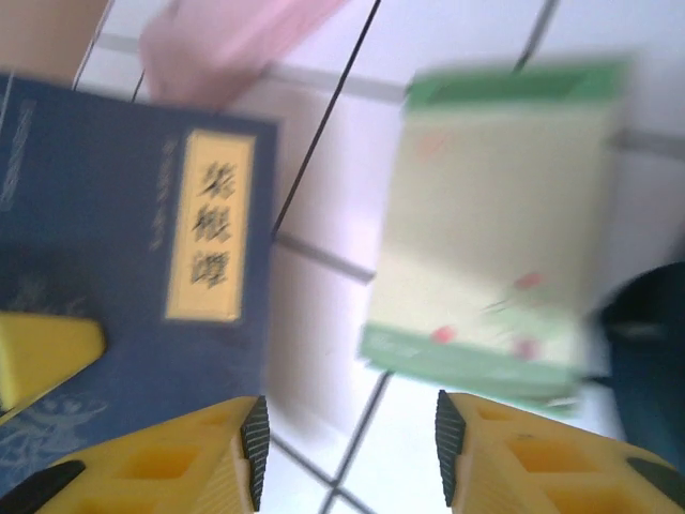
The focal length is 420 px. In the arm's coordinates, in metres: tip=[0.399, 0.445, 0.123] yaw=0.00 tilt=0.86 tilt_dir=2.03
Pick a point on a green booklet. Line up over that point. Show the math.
Green booklet: pixel (502, 214)
Where the gripper would land: (462, 399)
Offset right in the picture: about 0.028 m
Offset up in the picture: about 0.075 m
Picture right, in the arm's axes = (cos(yaw), sin(yaw)) = (cos(0.00), sin(0.00)) = (1.000, 0.000)
Picture up, in the arm's axes = (-sin(yaw), cos(yaw)) = (0.000, 1.000)
Move = offset right * picture right + offset up * picture up = 0.028 * (1.000, 0.000) + 0.075 * (0.000, 1.000) = (0.028, 0.075) m
Target = tip + move = (0.399, 0.445) + (0.028, 0.075) = (0.427, 0.520) m
Distance to move = sqrt(0.028^2 + 0.075^2) = 0.080 m
Lined up before the move (within 0.02 m)? 0.080 >= 0.02, so no
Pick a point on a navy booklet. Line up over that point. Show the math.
Navy booklet: pixel (127, 267)
Where the gripper would land: (462, 399)
Offset right in the picture: about -0.122 m
Offset up in the picture: about 0.058 m
Picture right, in the arm's axes = (cos(yaw), sin(yaw)) = (cos(0.00), sin(0.00)) = (1.000, 0.000)
Picture up, in the arm's axes = (-sin(yaw), cos(yaw)) = (0.000, 1.000)
Move = offset right * picture right + offset up * picture up = -0.122 * (1.000, 0.000) + 0.058 * (0.000, 1.000) = (-0.122, 0.058) m
Target = tip + move = (0.399, 0.445) + (-0.122, 0.058) = (0.277, 0.503) m
Distance to move = sqrt((-0.122)^2 + 0.058^2) = 0.135 m
Lined up before the move (within 0.02 m)? 0.135 >= 0.02, so no
